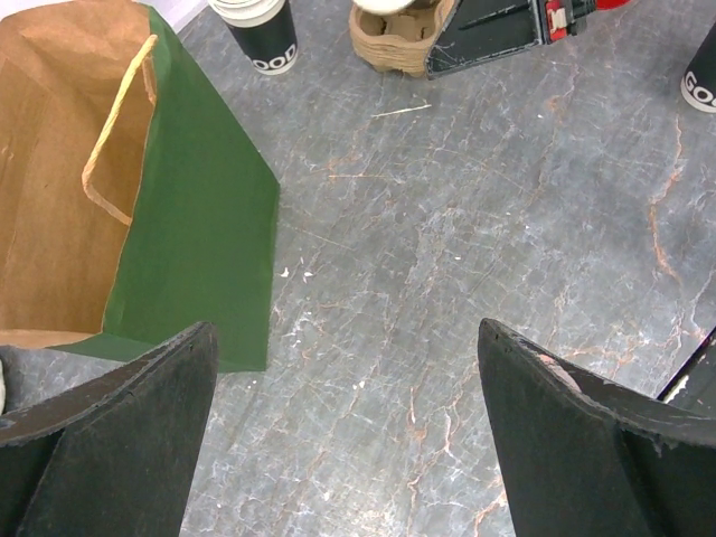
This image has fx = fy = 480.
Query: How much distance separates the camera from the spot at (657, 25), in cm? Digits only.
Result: 56
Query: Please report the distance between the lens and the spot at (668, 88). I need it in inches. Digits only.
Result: 21
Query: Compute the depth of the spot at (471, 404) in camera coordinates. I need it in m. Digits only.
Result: 0.47
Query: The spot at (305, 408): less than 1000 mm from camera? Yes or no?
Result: Yes.
